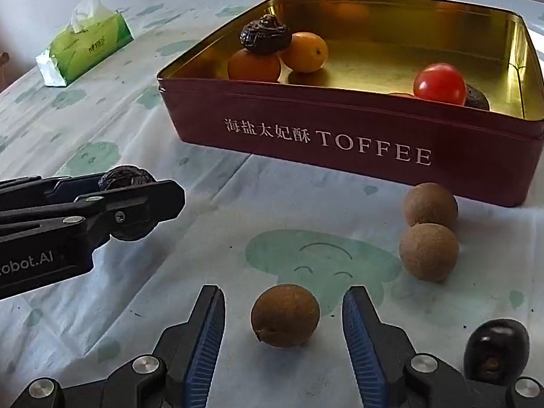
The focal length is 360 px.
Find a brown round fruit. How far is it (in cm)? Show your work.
Location: (285, 315)
Opposite edges: (250, 316), (320, 316)
Apparent span = 320 - 250 = 70 px
Physical span ≈ 2.5 cm
Distance = focal length · physical span / apparent span = 360 · 2.5 / 70 = 12.9 cm
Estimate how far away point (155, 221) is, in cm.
16.1
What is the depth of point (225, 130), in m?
0.22
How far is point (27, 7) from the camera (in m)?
1.24
